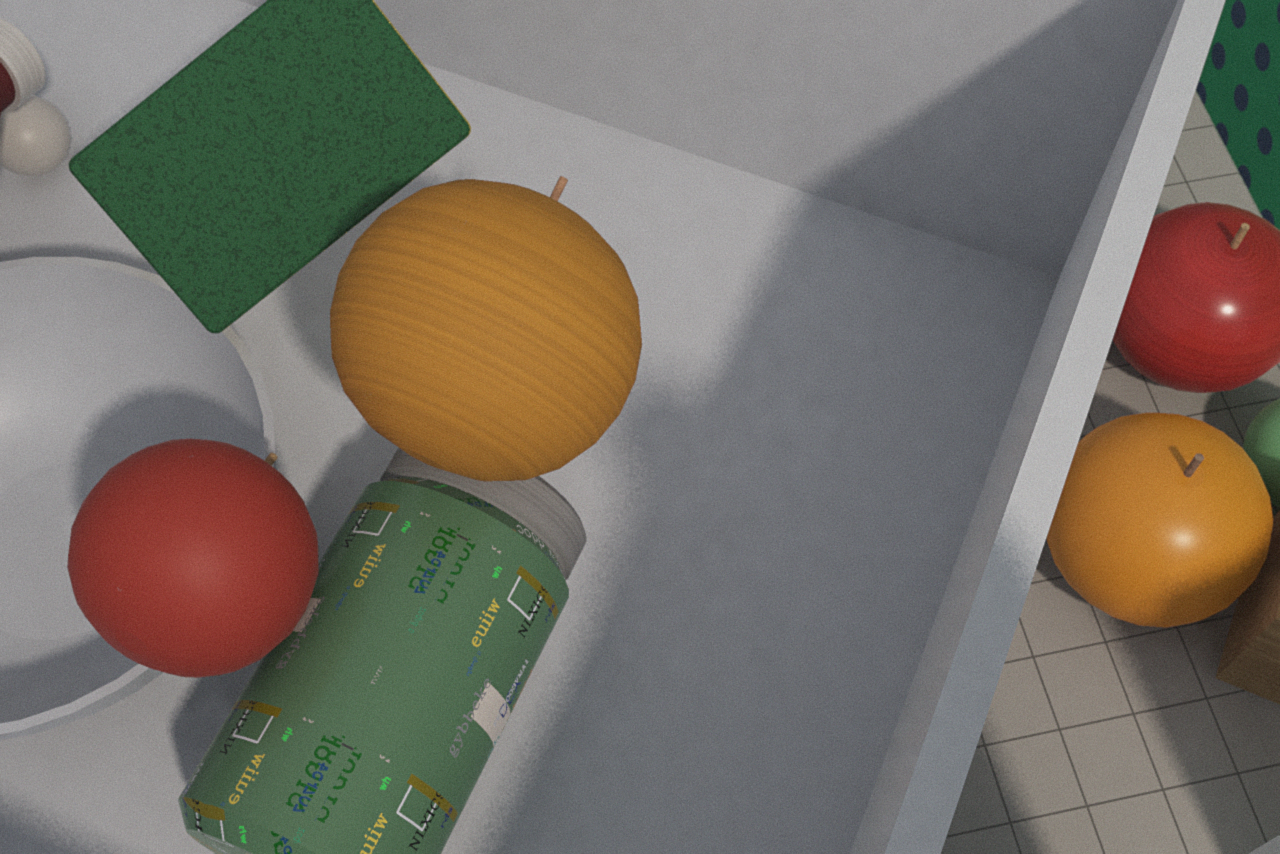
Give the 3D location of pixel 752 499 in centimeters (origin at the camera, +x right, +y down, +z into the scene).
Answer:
(3.7, 2.4, 48.1)

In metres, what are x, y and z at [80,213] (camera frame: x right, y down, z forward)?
(-0.209, -0.080, 0.540)

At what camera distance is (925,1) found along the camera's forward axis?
1.457 ft

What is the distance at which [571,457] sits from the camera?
0.376 m

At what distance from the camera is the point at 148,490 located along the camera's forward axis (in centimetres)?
35.3

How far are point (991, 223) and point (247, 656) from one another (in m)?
0.299

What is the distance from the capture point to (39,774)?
1.433 feet

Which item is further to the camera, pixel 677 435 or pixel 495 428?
pixel 677 435

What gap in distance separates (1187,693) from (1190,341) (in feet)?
0.365

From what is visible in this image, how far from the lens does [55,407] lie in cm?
48.7

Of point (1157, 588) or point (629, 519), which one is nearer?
point (1157, 588)

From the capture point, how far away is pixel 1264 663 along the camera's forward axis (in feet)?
1.413

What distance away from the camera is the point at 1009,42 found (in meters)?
0.444

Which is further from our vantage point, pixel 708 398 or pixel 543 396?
pixel 708 398

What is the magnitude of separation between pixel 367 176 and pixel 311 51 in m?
0.038

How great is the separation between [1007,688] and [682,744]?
0.340 ft

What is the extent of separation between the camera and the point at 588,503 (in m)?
0.480

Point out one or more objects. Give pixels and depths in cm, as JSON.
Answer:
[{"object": "jar", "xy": [392, 671], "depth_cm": 37.6}]
